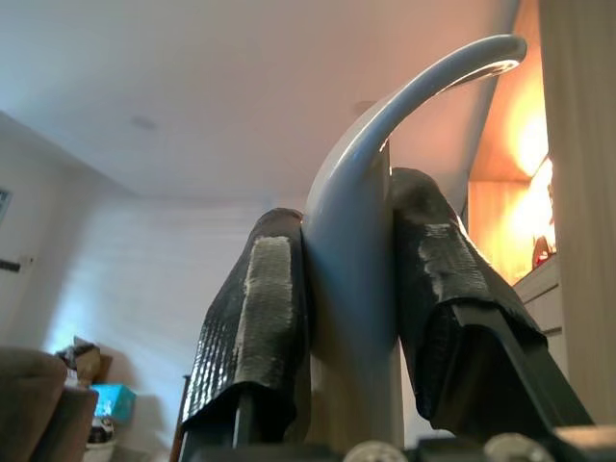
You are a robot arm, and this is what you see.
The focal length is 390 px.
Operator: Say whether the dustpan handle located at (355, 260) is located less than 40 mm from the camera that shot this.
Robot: nope
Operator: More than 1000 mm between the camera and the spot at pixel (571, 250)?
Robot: nope
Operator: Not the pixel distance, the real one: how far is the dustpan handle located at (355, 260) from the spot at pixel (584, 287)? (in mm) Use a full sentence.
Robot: The 3D distance between the dustpan handle located at (355, 260) and the spot at pixel (584, 287) comes to 875 mm.
